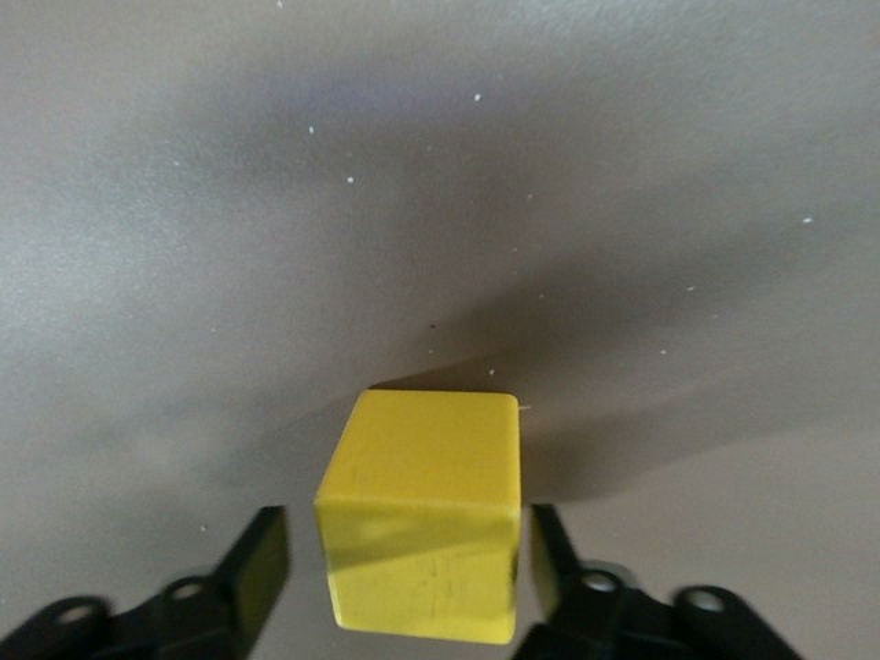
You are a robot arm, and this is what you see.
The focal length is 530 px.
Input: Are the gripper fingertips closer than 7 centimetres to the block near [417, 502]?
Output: Yes.
